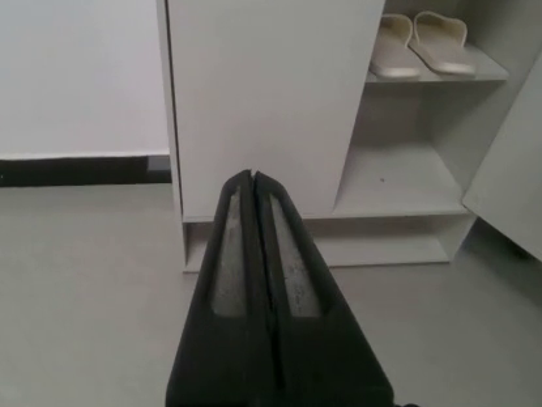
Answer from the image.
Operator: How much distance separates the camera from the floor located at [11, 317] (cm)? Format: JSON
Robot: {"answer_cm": 67.8}
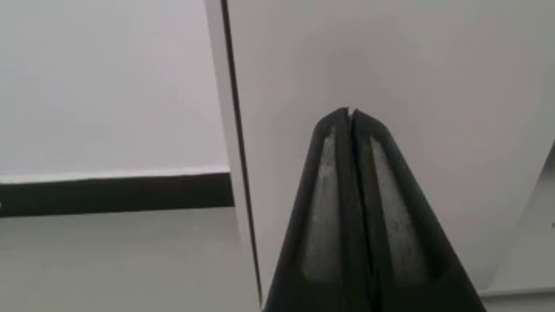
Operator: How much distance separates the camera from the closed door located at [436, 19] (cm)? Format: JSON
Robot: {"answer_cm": 29.5}
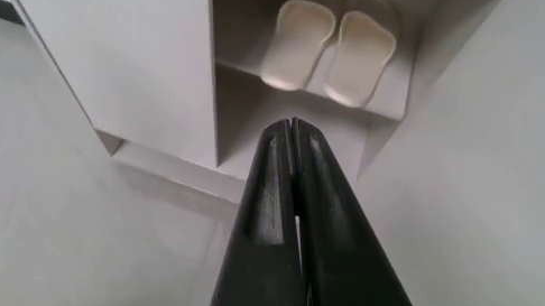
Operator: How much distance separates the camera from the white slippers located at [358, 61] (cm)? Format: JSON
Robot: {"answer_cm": 55.9}
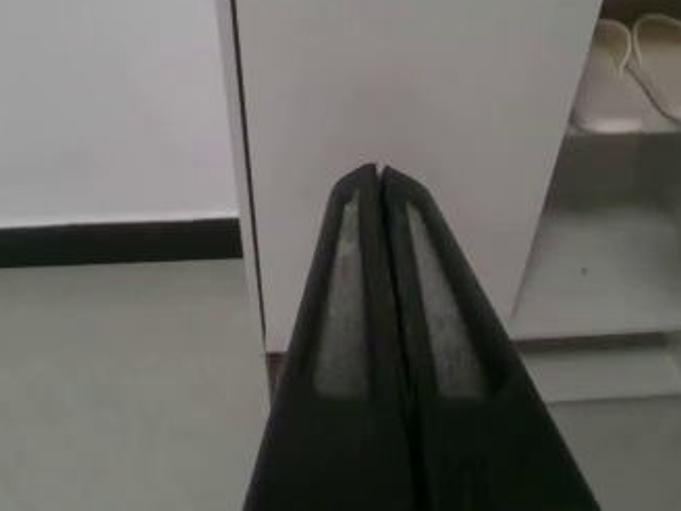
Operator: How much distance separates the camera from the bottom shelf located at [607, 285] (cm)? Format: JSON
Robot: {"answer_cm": 75.9}
